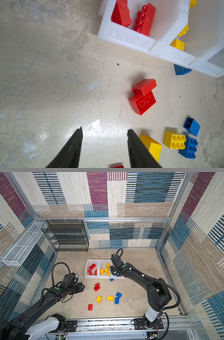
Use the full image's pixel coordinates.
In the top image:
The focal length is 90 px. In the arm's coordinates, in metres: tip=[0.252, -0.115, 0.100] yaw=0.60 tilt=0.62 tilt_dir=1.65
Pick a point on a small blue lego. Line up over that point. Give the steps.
Small blue lego: pixel (181, 69)
Where the gripper would land: (89, 113)
Gap right in the image: about 0.230 m
Gap up in the image: about 0.086 m
Image right, in the arm's axes = (cos(yaw), sin(yaw)) = (cos(0.60), sin(0.60)) = (0.825, 0.565)
Image up, in the arm's axes = (-sin(yaw), cos(yaw)) = (-0.565, 0.825)
Move = gap right * image right + gap up * image up = 0.230 * (0.825, 0.565) + 0.086 * (-0.565, 0.825) = (0.141, 0.201) m
Target = tip + move = (0.252, -0.115) + (0.141, 0.201) = (0.393, 0.086) m
Length of the move = sqrt(0.141^2 + 0.201^2) = 0.246 m
Lined up before moving (within 0.02 m)? 0.246 >= 0.02, so no
